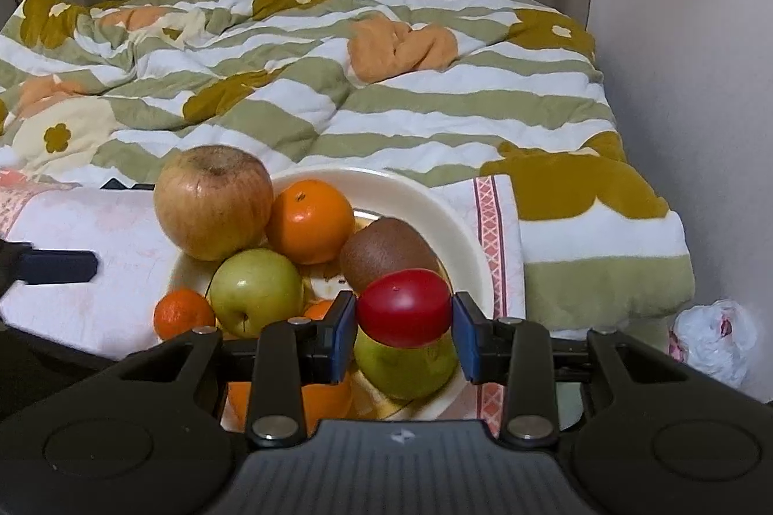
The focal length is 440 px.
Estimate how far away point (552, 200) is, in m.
0.456
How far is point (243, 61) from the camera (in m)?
0.836
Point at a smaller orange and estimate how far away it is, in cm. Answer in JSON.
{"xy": [183, 309], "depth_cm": 21.0}
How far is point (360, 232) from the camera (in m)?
0.266
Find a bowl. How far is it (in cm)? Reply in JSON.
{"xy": [377, 194], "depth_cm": 31.0}
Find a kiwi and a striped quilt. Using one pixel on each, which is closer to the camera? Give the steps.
Kiwi: pixel (387, 246), depth: about 25.3 cm
Striped quilt: pixel (435, 83), depth: about 78.2 cm
Depths: 25.3 < 78.2
Answer: kiwi
